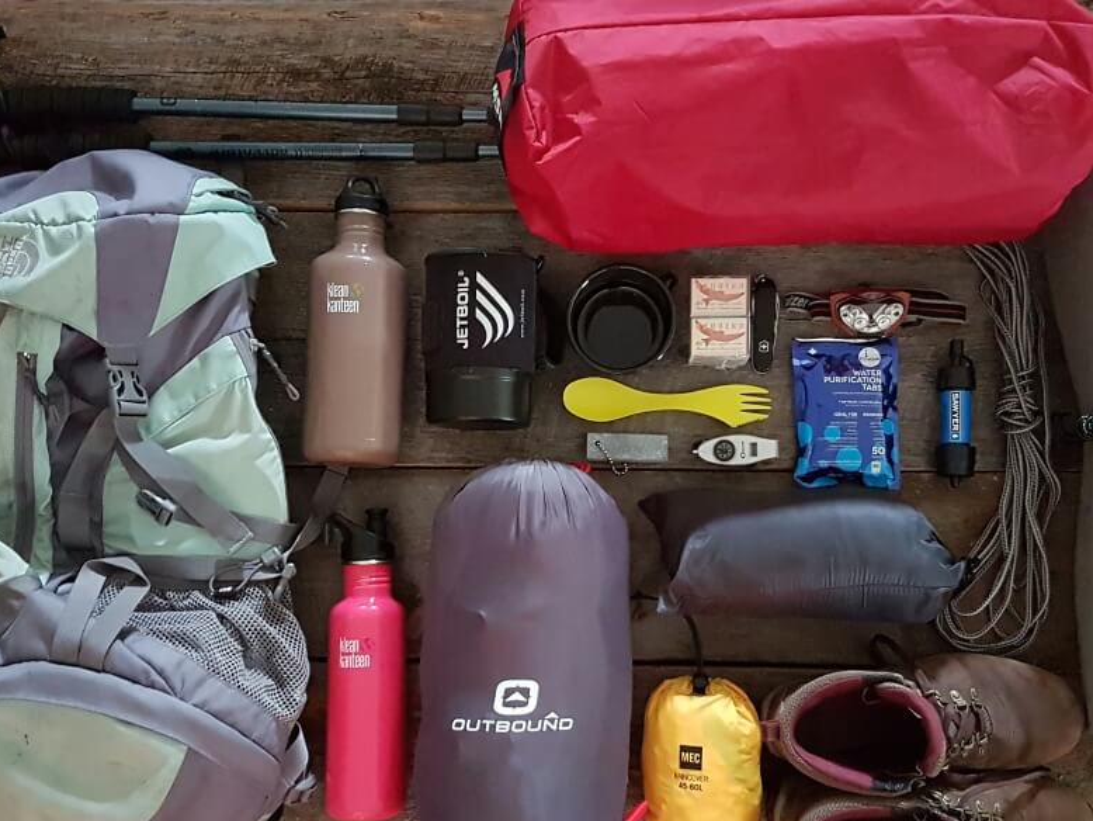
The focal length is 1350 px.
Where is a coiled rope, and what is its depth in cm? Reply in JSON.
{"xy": [1027, 482], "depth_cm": 132.4}
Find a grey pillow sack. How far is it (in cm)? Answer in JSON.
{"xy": [801, 556], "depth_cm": 125.5}
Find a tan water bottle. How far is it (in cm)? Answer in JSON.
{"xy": [354, 339], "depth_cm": 127.6}
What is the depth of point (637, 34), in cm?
117.1
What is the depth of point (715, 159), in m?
1.195
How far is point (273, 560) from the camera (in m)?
1.256
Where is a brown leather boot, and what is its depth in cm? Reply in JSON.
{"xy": [922, 723], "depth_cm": 123.3}
